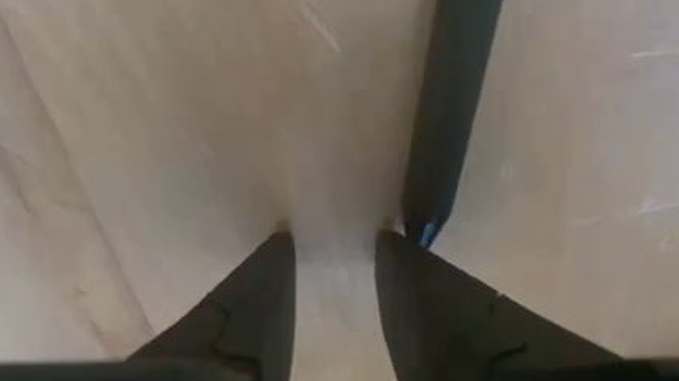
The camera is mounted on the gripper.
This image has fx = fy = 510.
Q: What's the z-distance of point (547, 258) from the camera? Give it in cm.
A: roughly 10.9 cm
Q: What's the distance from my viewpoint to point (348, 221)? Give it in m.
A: roughly 0.091 m
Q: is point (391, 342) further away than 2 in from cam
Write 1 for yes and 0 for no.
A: 1
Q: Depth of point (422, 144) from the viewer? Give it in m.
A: roughly 0.088 m
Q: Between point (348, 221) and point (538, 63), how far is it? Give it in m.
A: roughly 0.040 m
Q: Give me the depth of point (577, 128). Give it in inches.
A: roughly 3.6 in
